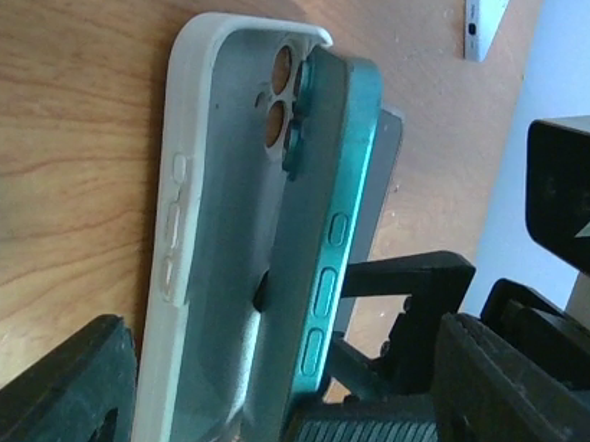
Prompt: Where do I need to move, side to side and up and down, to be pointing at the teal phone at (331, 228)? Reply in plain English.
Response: 0.4 inches to the right and 0.3 inches up in the gripper's own frame.

